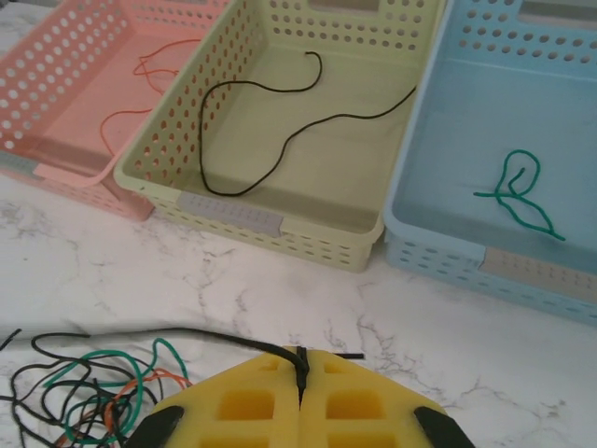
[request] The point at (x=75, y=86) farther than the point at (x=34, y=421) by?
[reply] 0.172 m
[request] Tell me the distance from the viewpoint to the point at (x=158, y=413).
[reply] 0.062 m
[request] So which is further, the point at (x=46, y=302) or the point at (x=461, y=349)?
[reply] the point at (x=46, y=302)
